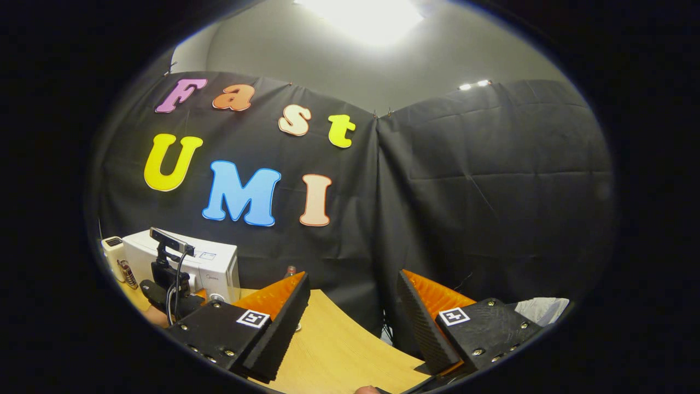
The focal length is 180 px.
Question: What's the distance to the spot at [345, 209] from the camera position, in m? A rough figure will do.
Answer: Around 0.97 m.

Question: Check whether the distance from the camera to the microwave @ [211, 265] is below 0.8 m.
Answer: Yep.

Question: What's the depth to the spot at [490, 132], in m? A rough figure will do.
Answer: Around 0.53 m.

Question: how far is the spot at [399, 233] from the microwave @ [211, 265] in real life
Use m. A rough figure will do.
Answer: Around 0.80 m.

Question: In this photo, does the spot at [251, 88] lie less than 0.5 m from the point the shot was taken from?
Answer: Nope.

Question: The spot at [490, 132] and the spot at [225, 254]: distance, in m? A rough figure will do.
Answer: Around 1.17 m.

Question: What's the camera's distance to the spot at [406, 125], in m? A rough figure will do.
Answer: Around 0.95 m.

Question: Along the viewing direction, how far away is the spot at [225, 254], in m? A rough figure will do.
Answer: Around 0.47 m.

